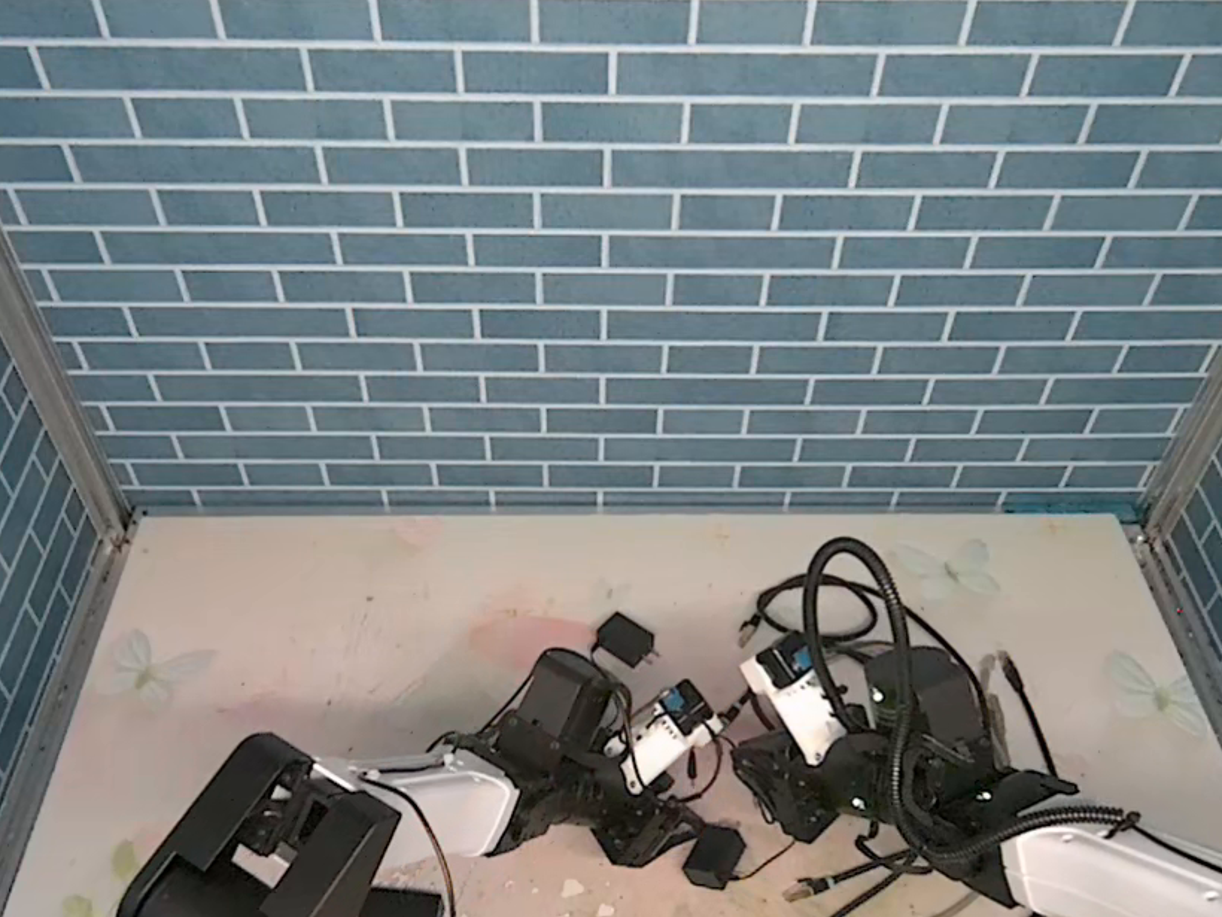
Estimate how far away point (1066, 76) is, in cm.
90.7
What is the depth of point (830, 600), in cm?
115.7
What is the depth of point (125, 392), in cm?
115.2
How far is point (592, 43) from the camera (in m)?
0.882
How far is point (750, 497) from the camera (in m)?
1.269
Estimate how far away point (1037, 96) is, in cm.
91.7
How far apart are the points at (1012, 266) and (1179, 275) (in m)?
0.164
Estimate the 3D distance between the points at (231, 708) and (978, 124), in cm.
86.5
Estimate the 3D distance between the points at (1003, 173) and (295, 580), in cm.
80.4
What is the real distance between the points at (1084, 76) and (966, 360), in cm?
28.6
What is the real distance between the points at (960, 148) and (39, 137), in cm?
79.5
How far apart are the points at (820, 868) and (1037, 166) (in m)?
0.646
